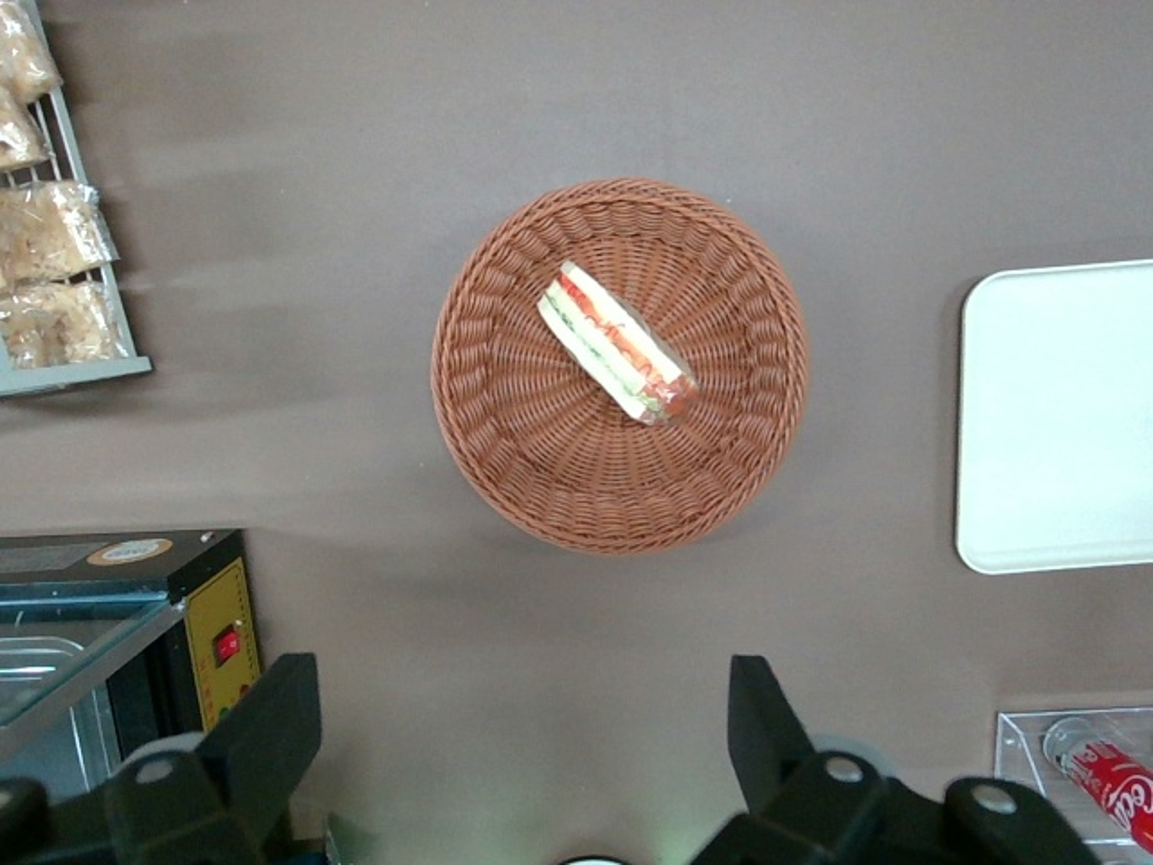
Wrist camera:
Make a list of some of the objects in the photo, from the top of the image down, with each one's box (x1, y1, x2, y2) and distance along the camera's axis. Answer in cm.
gray wire rack: [0, 0, 151, 398]; 55.8 cm
brown wicker basket: [432, 178, 807, 553]; 60.0 cm
packaged bread: [0, 180, 115, 283]; 54.4 cm
white tray: [957, 261, 1153, 573]; 60.5 cm
packaged bread: [539, 261, 699, 425]; 50.1 cm
packaged bread: [16, 281, 128, 362]; 56.1 cm
packaged bread: [0, 296, 67, 369]; 54.7 cm
clear plastic container: [0, 636, 121, 802]; 53.8 cm
red coca-cola bottle: [1043, 717, 1153, 852]; 59.4 cm

